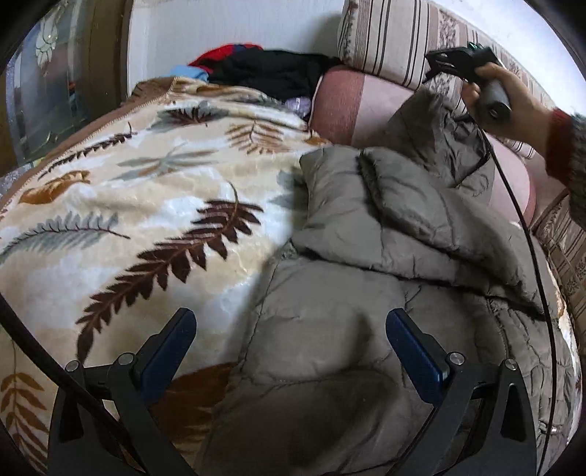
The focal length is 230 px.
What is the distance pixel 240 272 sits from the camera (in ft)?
0.588

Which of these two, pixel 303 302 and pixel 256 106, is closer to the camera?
pixel 303 302

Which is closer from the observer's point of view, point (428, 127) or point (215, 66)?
point (428, 127)

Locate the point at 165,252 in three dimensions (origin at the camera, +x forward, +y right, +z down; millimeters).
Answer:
(173, -110, 6)

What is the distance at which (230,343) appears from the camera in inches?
5.54

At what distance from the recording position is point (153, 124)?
1.168 feet

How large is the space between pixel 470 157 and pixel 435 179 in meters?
0.340

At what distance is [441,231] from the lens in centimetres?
15.2

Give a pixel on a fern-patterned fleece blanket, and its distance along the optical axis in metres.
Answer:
(154, 205), 0.193 metres

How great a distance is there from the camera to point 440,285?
0.567ft

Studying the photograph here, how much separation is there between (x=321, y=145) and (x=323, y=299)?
37.2 centimetres

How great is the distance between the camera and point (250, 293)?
0.171 meters

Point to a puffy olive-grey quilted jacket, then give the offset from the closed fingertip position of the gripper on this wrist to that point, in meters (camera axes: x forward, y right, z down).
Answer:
[366, 293], offset (0.020, 0.053, 0.000)

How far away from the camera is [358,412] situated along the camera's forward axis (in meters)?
0.092

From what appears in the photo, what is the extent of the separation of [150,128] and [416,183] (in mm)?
474

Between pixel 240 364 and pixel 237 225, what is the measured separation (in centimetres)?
13.6

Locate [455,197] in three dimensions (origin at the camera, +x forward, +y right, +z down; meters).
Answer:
(0.175, 0.159, -0.046)

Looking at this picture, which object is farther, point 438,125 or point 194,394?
point 438,125

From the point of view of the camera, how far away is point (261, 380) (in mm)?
99
